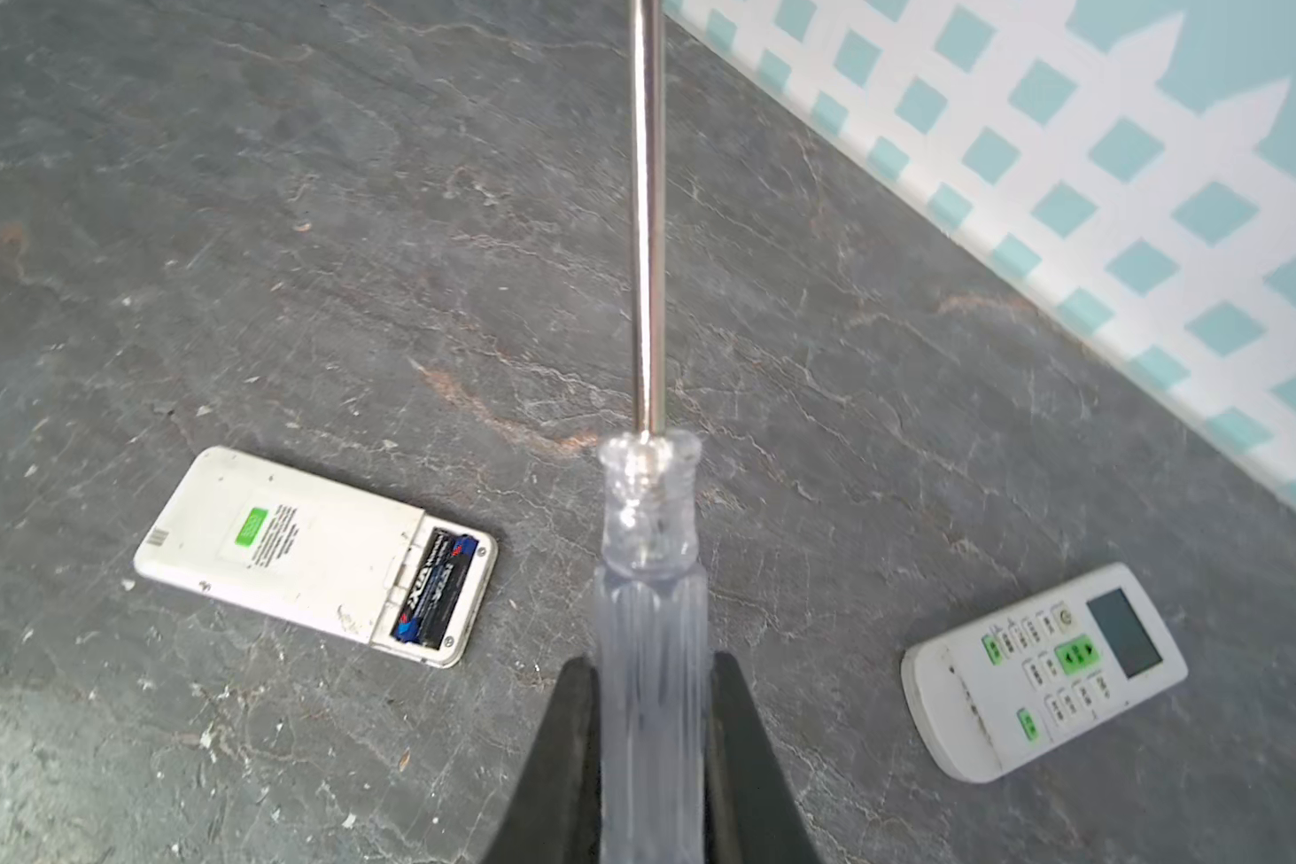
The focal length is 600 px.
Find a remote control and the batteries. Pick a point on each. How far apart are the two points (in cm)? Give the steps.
Remote control: pixel (314, 557), depth ≈ 25.7 cm
Batteries: pixel (438, 588), depth ≈ 26.3 cm
Difference in the image plane ≈ 5.3 cm
Depth difference = 26.3 - 25.7 = 0.6 cm
Total distance = √(difference in the image plane² + depth difference²) = √(5.3² + 0.6²) = 5.3 cm
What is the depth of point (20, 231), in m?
0.320
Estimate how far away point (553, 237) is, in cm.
37.6
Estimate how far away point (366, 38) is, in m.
0.430
